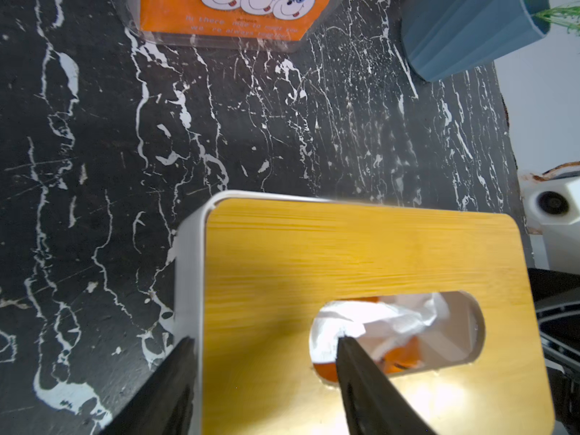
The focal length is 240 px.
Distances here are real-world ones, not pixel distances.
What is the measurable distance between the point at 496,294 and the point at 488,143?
17.79 inches

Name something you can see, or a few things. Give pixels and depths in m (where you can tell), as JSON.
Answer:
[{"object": "tissue paper", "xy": [381, 319]}, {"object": "lid", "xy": [363, 256], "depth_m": 0.126}, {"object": "tabletop", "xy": [42, 151], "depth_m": 0.132}, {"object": "blue pot", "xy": [456, 34], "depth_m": 0.308}]

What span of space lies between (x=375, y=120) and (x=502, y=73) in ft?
1.577

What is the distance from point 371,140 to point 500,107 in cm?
44.1

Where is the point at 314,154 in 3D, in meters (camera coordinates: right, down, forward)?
(0.023, -0.060, 0.250)

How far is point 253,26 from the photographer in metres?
0.189

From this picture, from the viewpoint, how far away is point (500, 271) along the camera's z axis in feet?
0.554

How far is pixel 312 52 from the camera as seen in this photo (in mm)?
261

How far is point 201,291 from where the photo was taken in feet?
0.282

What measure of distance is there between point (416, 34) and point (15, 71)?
1.377 ft

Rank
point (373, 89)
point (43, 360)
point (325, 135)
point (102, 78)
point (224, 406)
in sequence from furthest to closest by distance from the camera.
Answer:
point (373, 89)
point (325, 135)
point (102, 78)
point (43, 360)
point (224, 406)

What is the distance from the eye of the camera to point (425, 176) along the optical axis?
36.2cm

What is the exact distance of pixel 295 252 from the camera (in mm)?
107

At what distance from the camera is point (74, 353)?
5.29 inches

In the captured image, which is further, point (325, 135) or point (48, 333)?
point (325, 135)

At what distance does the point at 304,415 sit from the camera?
97 millimetres

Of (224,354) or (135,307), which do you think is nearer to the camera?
(224,354)

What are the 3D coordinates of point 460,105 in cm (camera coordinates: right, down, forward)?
(29.4, -18.3, 44.6)
